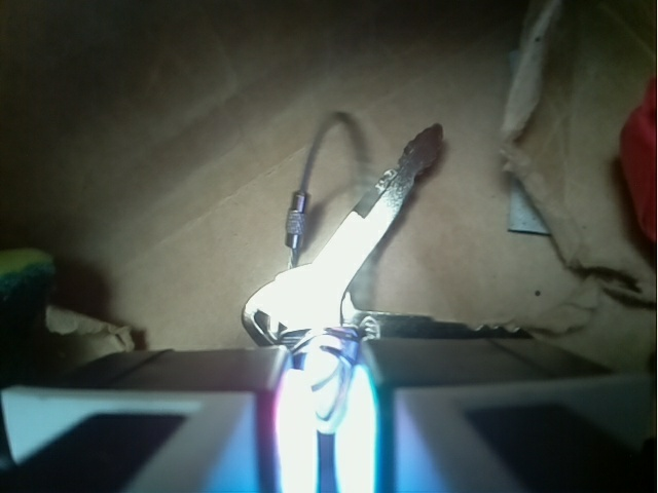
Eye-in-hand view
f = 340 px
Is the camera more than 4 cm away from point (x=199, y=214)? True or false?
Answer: True
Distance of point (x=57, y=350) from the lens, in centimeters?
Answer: Around 7.8 cm.
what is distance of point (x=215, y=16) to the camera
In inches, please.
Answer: Roughly 3.0 in from the viewpoint.
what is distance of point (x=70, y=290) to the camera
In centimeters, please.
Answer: Point (x=70, y=290) sits about 8.7 cm away.
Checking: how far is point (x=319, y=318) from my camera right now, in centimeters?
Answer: The depth is 7.9 cm.
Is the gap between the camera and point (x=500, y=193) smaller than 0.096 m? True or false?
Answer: True
